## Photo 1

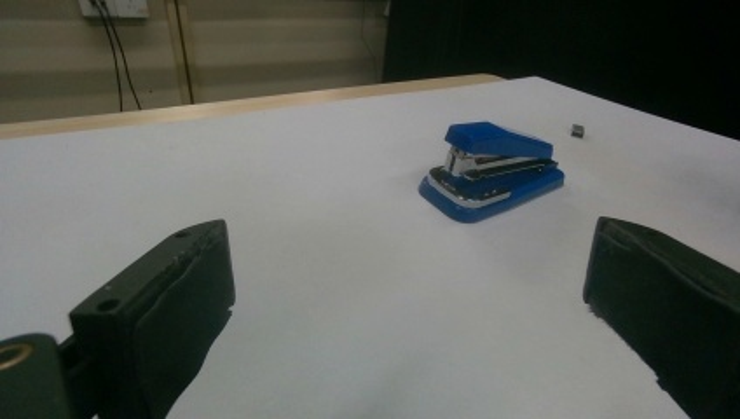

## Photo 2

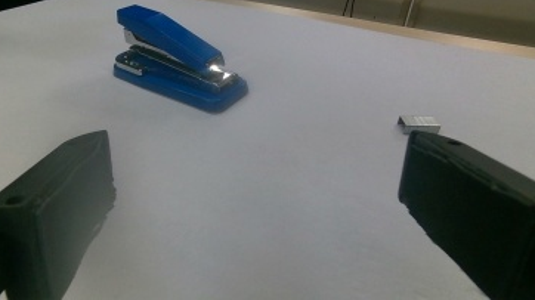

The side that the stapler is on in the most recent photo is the left.
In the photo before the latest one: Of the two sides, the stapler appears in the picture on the right.
